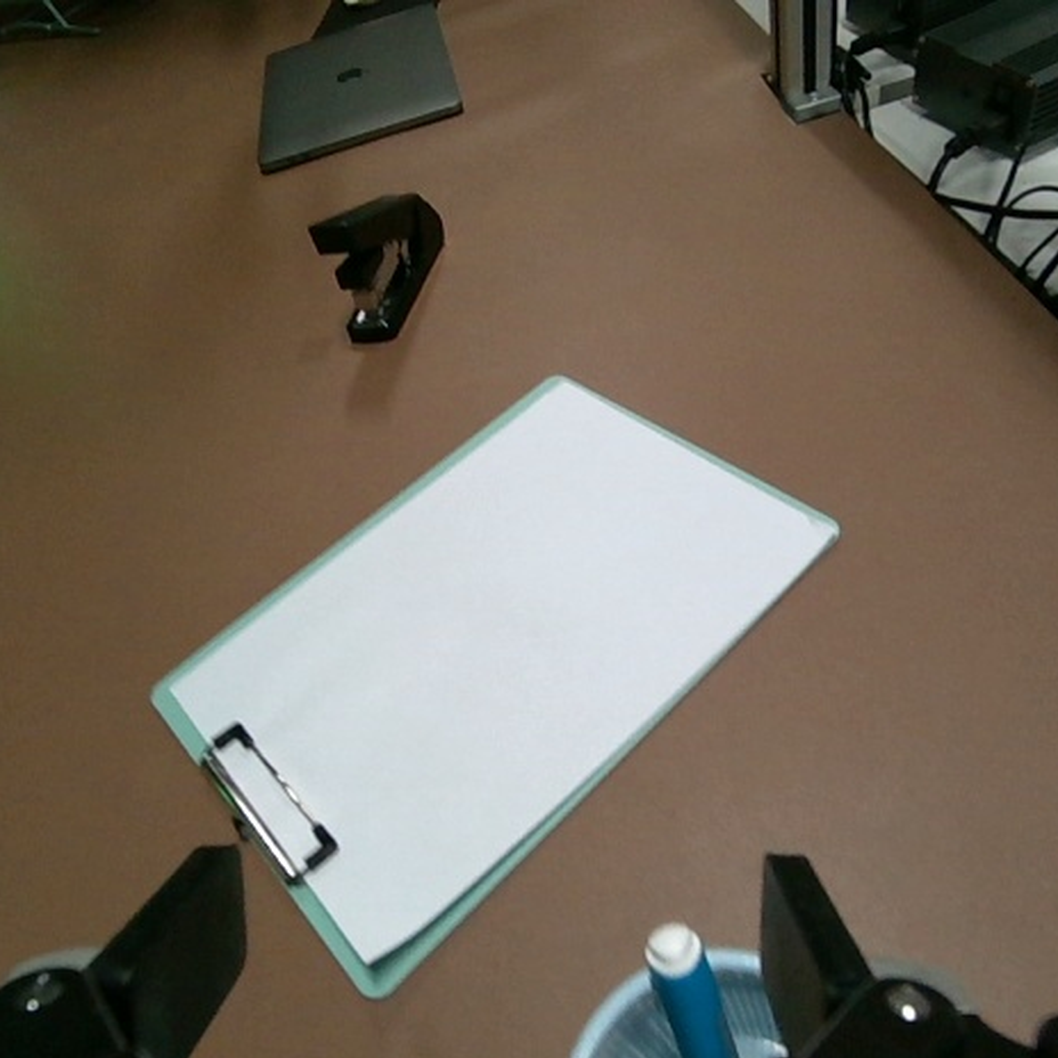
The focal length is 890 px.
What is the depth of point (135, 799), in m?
0.43
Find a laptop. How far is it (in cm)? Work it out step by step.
Position in the image: (368, 80)
Edges: (262, 114), (447, 56)
Size in the image = sqrt((447 - 262)^2 + (114 - 56)^2) = 194 px
True size ≈ 20.9 cm
Distance = focal length * true size / size in the image = 890 * 20.9 / 194 = 95.9 cm
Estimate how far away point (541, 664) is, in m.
0.43
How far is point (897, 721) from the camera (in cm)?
37.9
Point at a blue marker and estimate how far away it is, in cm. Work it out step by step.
Position in the image: (682, 979)
Edges: (669, 1022), (722, 1001)
Size in the image = sqrt((722 - 669)^2 + (1022 - 1001)^2) = 57 px
True size ≈ 1.5 cm
Distance = focal length * true size / size in the image = 890 * 1.5 / 57 = 23.4 cm
